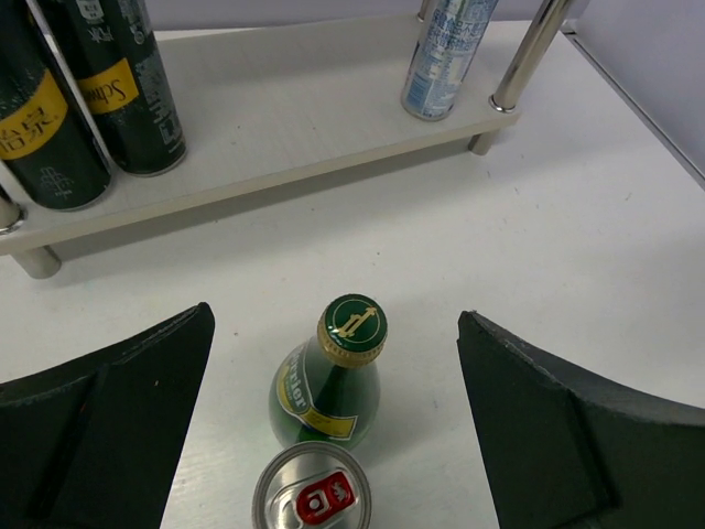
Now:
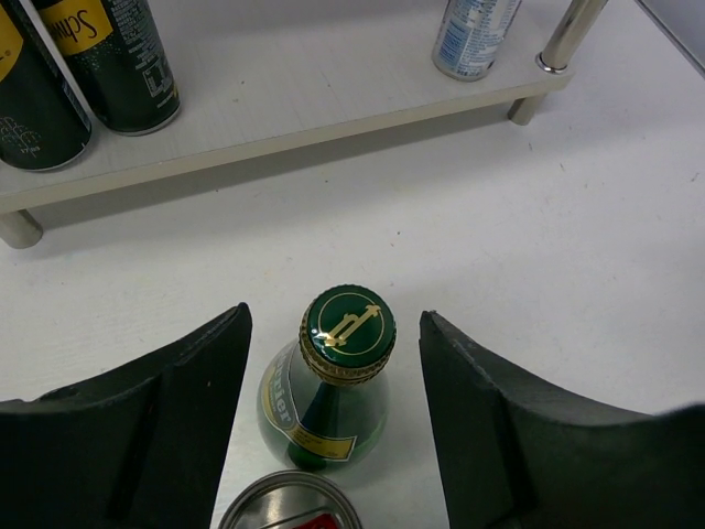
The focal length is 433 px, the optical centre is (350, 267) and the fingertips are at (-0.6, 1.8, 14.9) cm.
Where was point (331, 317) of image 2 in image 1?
[342, 317]
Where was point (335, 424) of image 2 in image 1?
[340, 405]
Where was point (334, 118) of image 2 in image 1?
[319, 157]
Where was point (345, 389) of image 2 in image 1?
[351, 371]
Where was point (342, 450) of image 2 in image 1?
[345, 428]
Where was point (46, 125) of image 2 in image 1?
[77, 172]
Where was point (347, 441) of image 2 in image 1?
[350, 420]
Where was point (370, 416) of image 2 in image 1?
[366, 403]
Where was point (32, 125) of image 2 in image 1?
[66, 172]
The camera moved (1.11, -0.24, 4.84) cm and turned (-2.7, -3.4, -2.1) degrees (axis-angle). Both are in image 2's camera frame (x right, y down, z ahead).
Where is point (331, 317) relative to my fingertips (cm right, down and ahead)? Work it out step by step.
Match in image 1: (342, 317)
Lens distortion: small
Without the rotation = (342, 317) rotated by (2.7, 3.4, 2.1) degrees = (366, 297)
Parallax in x = 366 - 331 = 35 px
Pixels from centre = 366 - 350 = 16 px
Depth = (focal length * move right - pixels from centre * move ahead) / parallax = (433 * 1.11 - 16 * 4.84) / 35 = (480.63 - 77.44) / 35 = 403.19 / 35 = 11.5 cm
Right of the camera = (x - centre x) * depth / focal length = (331 - 350) * 11.5 / 433 = -0.5 cm
Down from the camera = (y - centre y) * depth / focal length = (317 - 267) * 11.5 / 433 = 1.3 cm
From the fingertips = (right, down, depth) - fingertips = (-0.5, 1.3, 11.5) - (-0.6, 1.8, 14.9) = (0.1, -0.5, -3.4) cm
Is that point where the fingertips would close? no
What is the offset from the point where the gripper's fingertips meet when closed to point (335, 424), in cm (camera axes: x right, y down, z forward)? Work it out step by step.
Match in image 1: (340, 405)
Lens distortion: small
Without the rotation = (340, 405) rotated by (2.7, 3.4, 2.1) degrees = (361, 383)
Parallax in y = 383 - 424 = -41 px
Pixels from centre = 383 - 267 = 116 px
Depth = (focal length * move down - pixels from centre * move ahead) / parallax = (433 * (-0.24) - 116 * 4.84) / (-41) = (-103.92 - 561.44) / (-41) = -665.36 / (-41) = 16.2 cm
Right of the camera = (x - centre x) * depth / focal length = (335 - 350) * 16.2 / 433 = -0.6 cm
Down from the camera = (y - centre y) * depth / focal length = (424 - 267) * 16.2 / 433 = 5.9 cm
From the fingertips = (right, down, depth) - fingertips = (-0.6, 5.9, 16.2) - (-0.6, 1.8, 14.9) = (0.0, 4.1, 1.3) cm
Is that point where the fingertips would close? no
